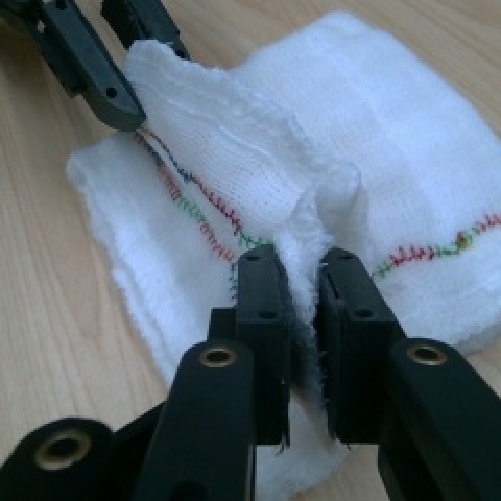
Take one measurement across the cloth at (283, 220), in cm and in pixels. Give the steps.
True span ≈ 13.3 cm
Opposite edges: (138, 327), (458, 93)
Apparent span = √((458 − 138)² + (327 − 93)²) = 396 px
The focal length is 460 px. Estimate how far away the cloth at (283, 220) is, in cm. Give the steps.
Depth = focal length × true span / apparent span = 460 × 13.3 / 396 = 15.4 cm
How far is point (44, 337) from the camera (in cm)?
14.7
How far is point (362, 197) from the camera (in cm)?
10.5
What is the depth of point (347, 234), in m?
0.11
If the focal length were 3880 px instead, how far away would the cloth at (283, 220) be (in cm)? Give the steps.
Depth = focal length × true span / apparent span = 3880 × 13.3 / 396 = 130.3 cm
